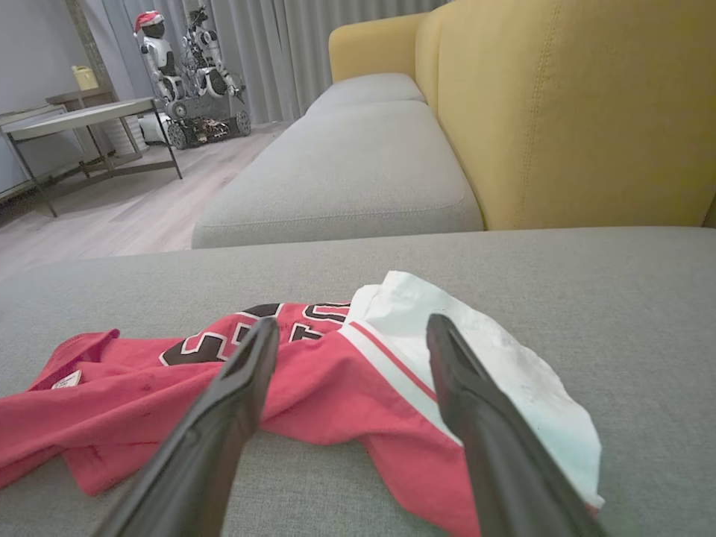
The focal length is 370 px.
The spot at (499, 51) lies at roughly 60.8 cm from the camera.
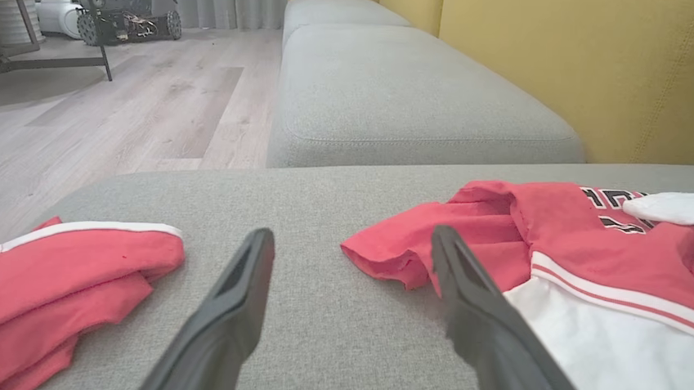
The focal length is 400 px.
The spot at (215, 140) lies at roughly 145.0 cm from the camera.
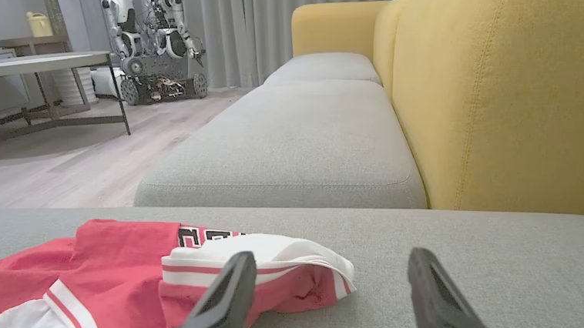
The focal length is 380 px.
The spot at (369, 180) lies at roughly 68.1 cm from the camera.
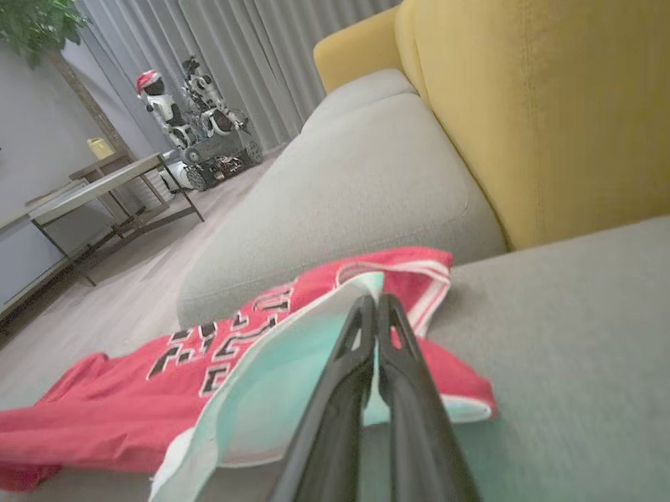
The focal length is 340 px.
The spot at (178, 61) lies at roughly 352.7 cm from the camera.
